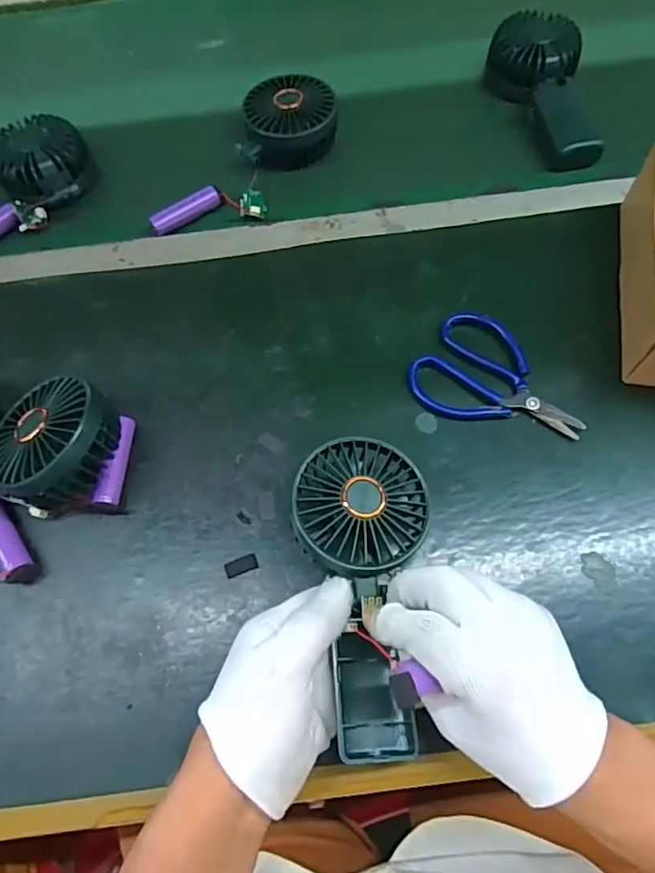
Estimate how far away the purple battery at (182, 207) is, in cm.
50.8
